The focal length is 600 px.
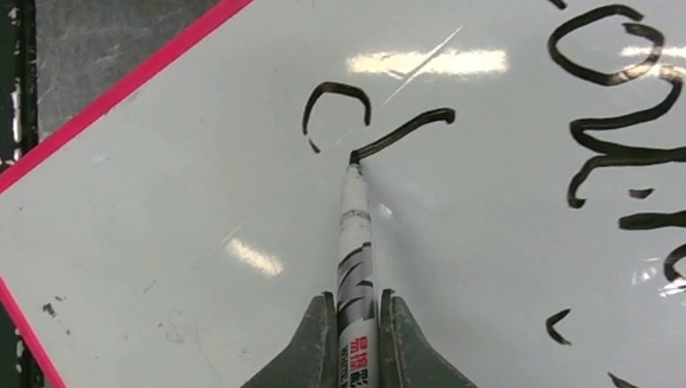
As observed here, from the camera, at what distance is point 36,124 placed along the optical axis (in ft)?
0.948

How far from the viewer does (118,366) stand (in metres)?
0.233

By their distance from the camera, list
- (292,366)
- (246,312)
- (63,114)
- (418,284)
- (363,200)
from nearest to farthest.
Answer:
(292,366), (363,200), (418,284), (246,312), (63,114)

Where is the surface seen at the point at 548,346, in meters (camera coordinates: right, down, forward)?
(0.064, 0.047, 0.180)

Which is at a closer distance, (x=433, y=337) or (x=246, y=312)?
(x=433, y=337)

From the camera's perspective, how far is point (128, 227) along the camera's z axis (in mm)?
222

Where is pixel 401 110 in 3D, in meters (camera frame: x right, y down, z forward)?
(0.018, -0.025, 0.185)

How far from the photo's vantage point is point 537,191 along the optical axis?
175 mm

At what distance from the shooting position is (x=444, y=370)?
0.092m

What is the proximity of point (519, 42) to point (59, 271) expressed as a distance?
0.187 metres

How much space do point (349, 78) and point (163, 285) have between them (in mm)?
102

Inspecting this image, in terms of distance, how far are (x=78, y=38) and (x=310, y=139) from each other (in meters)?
0.166

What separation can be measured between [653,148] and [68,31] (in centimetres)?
26.3

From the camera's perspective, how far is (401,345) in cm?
10.3

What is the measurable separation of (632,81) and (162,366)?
0.615 ft

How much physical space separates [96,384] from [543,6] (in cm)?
21.2

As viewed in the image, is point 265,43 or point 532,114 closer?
point 532,114

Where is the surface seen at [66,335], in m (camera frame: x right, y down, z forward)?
(-0.110, 0.057, 0.239)

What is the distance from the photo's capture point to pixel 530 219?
0.581 ft

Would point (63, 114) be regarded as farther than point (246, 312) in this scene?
Yes

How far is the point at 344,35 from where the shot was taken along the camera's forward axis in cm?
18.8

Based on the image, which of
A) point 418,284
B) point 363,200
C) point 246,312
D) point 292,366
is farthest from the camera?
point 246,312

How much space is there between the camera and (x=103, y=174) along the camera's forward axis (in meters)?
0.222
